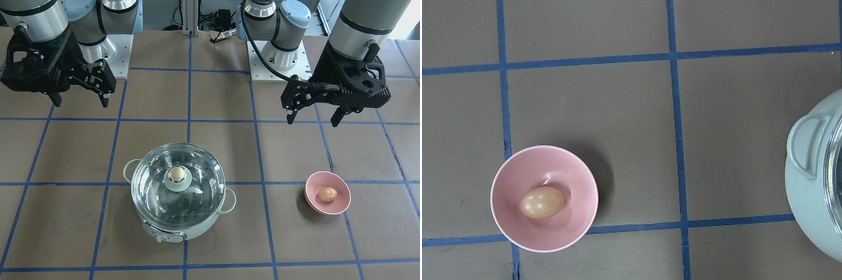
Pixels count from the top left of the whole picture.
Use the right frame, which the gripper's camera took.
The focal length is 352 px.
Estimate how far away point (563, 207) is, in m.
0.49
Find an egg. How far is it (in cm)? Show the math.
Position in the image: (542, 202)
Edges: (520, 211), (563, 195)
Size in pixels = √((563 - 520)² + (211 - 195)²) = 46 px
True size ≈ 6.0 cm
Distance from the camera = focal length · true size / size in pixels = 352 · 6.0 / 46 = 45.9 cm
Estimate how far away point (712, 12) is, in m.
0.50
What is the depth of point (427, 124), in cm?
49.3
